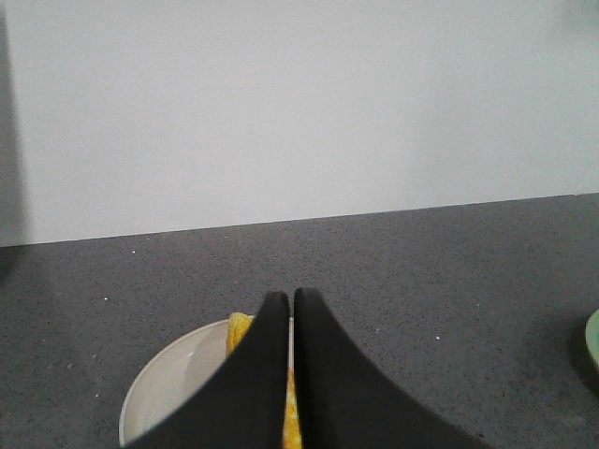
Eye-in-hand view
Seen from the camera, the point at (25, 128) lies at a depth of 595 mm.
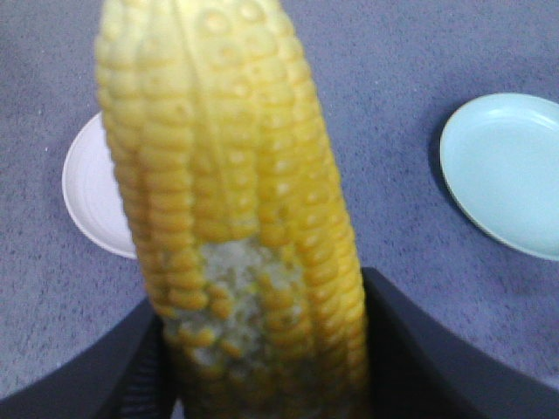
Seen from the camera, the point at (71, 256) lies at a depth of 416 mm.
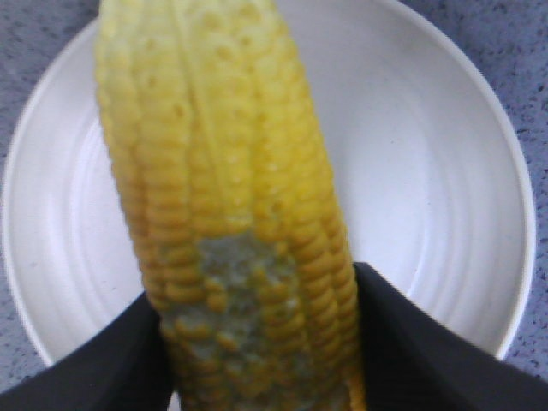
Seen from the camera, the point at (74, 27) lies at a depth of 184 mm.
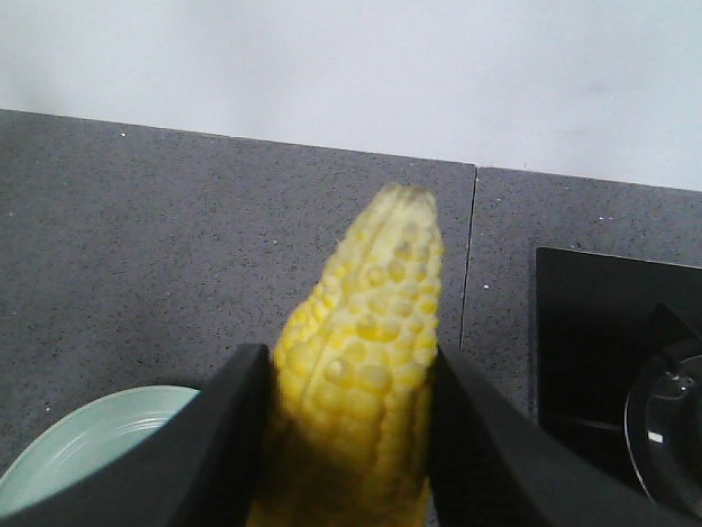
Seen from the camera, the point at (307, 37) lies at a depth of 516 mm.
